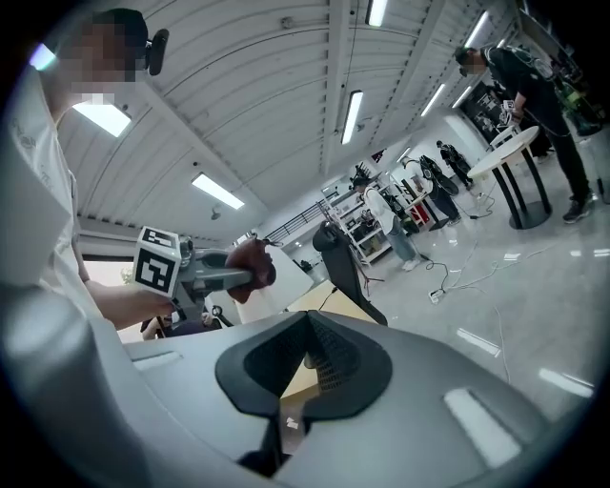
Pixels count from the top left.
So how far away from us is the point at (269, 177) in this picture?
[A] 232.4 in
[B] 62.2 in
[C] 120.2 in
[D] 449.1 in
[C]
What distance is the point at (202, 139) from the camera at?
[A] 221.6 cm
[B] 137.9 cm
[B]
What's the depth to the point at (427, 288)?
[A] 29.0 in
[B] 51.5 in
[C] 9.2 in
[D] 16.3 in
[B]
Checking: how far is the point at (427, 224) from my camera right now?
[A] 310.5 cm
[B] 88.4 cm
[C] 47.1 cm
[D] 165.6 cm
[A]
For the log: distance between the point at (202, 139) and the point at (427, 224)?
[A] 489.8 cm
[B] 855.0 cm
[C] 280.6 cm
[A]
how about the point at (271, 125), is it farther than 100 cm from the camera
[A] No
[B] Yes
[B]
